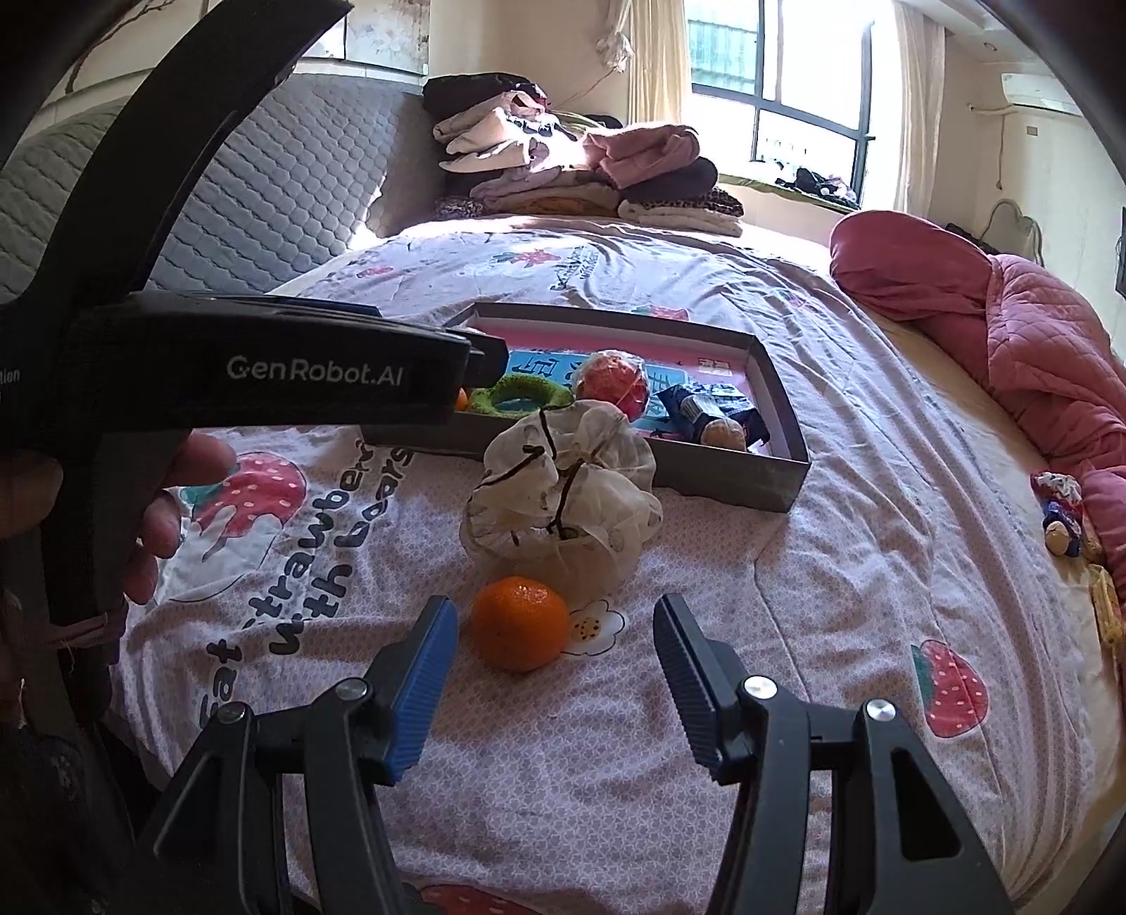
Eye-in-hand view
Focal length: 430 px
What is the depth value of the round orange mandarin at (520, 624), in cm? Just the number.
16
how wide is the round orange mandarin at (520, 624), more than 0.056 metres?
no
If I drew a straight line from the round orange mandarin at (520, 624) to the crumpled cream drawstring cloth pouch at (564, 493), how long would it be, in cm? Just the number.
6
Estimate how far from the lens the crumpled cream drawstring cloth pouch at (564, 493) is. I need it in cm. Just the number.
18
